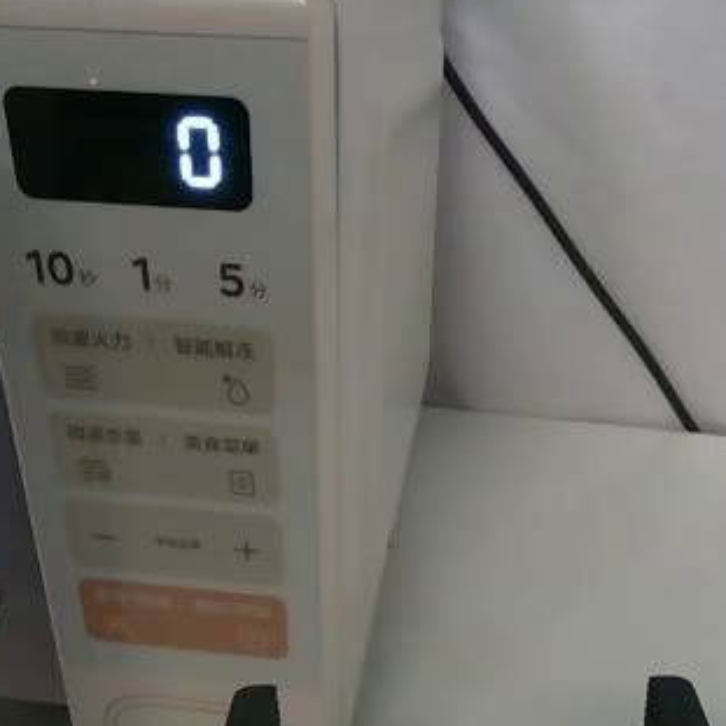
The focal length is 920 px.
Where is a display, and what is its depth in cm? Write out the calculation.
Pixel: (110, 148)
Opposite edges: (10, 141), (247, 154)
Apparent size = √((247 − 10)² + (154 − 141)²) = 237 px
Actual size ≈ 5.2 cm
Depth = focal length × actual size / apparent size = 920 × 5.2 / 237 = 20.2 cm
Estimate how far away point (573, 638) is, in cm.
38.5
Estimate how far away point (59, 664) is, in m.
0.269
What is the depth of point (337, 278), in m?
0.209
